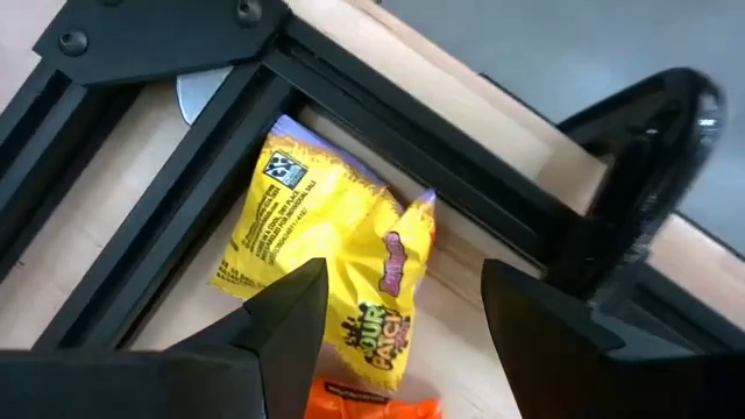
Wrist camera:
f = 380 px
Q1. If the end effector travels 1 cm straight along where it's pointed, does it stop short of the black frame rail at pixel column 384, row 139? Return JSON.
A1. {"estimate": true}

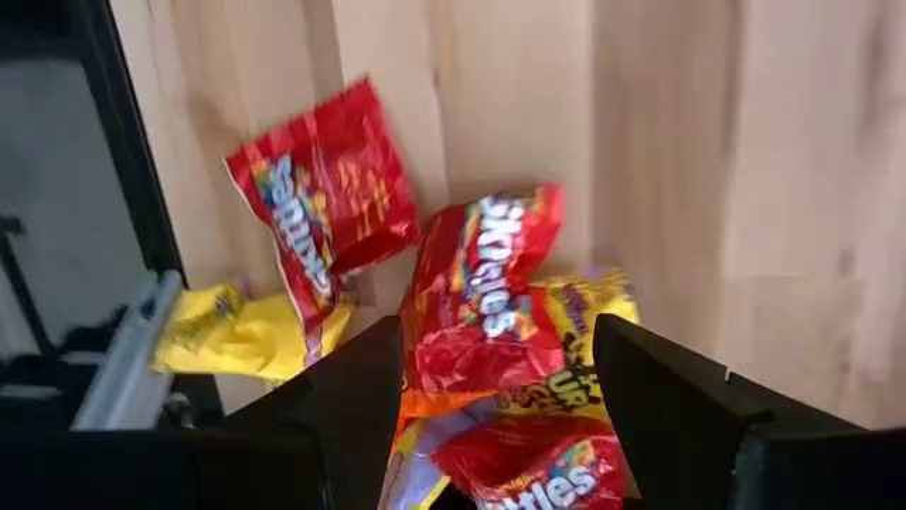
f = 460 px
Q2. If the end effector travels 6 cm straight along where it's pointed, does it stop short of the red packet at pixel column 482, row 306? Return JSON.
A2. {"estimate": false}

